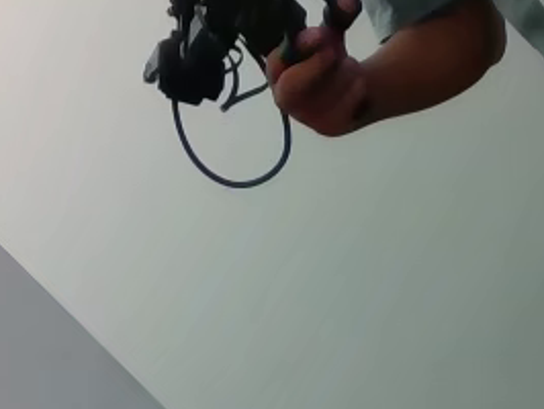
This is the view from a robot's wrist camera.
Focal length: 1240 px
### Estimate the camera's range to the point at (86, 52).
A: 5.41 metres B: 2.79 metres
B

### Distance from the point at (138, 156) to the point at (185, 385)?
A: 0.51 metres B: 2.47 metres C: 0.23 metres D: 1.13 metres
A

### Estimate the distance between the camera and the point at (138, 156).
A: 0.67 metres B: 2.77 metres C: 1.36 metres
B

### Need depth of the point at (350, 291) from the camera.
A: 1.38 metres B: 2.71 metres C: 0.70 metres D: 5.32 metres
B

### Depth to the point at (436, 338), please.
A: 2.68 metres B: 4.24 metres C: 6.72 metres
A

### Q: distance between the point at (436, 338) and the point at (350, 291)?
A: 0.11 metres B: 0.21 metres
B

